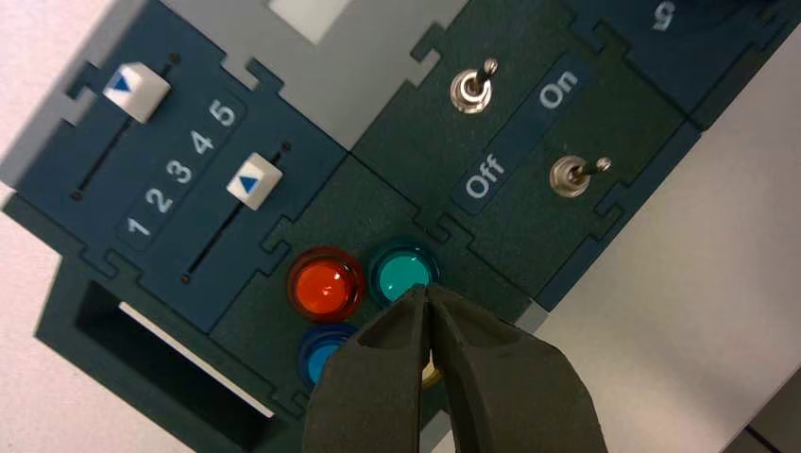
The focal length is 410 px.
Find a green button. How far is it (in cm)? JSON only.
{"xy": [404, 269], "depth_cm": 16.5}
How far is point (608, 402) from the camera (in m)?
0.272
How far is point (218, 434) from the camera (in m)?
0.181
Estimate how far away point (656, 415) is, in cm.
27.3
